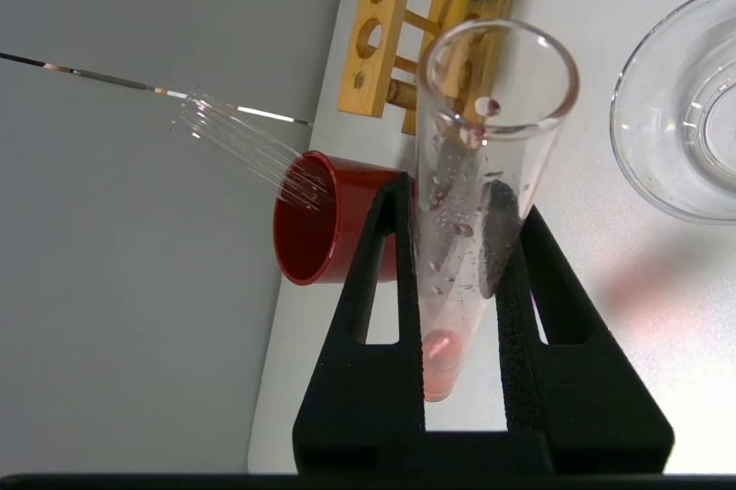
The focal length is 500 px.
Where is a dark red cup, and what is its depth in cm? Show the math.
Pixel: (316, 234)
Edges: (289, 279), (348, 160)
Size in pixels = √((348 - 289)² + (279 - 160)²) = 133 px
True size ≈ 8.3 cm
Distance from the camera = focal length · true size / size in pixels = 500 · 8.3 / 133 = 31.2 cm
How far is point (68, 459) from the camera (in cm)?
43.5
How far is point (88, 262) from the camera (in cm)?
40.7
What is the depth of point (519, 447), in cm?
6.3
